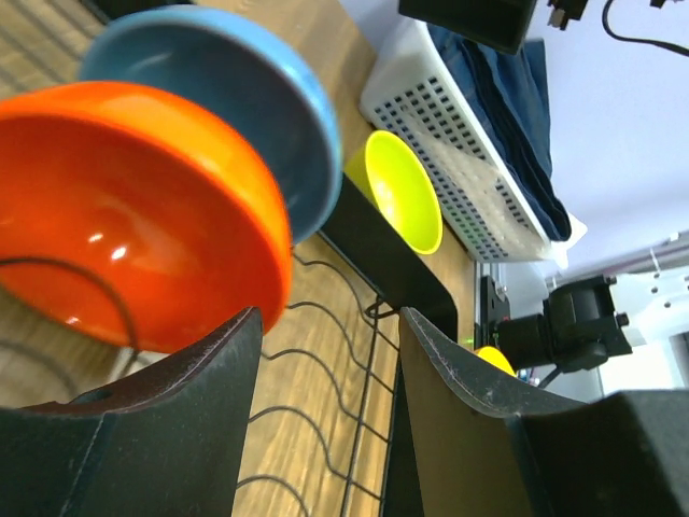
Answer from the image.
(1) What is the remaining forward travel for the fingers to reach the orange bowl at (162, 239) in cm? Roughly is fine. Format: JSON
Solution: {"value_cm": 4}
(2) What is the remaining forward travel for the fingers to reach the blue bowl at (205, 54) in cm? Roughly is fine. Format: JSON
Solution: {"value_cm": 10}
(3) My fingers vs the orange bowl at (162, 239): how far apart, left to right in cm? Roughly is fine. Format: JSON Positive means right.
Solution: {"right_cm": -7}
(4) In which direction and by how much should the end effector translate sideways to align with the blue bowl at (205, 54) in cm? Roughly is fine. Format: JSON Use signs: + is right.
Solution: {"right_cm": -5}
